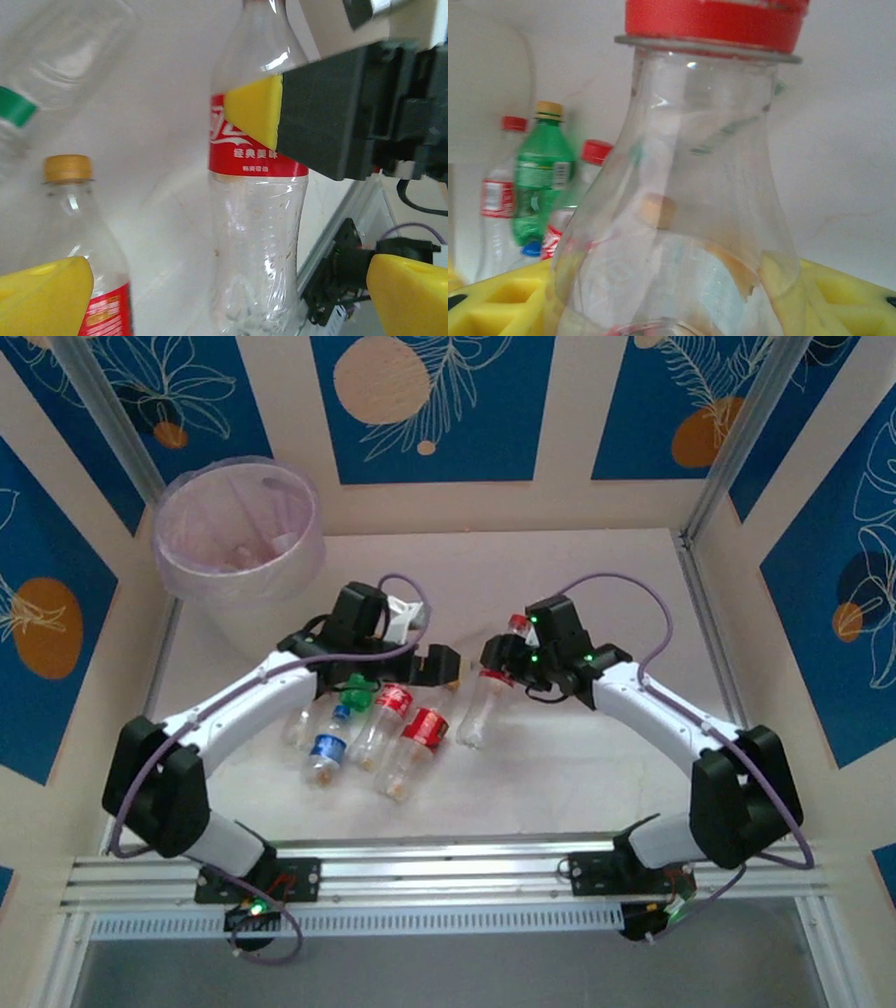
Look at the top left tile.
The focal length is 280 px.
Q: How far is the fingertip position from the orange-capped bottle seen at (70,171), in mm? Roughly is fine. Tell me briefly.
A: Around 141 mm, I'd say.
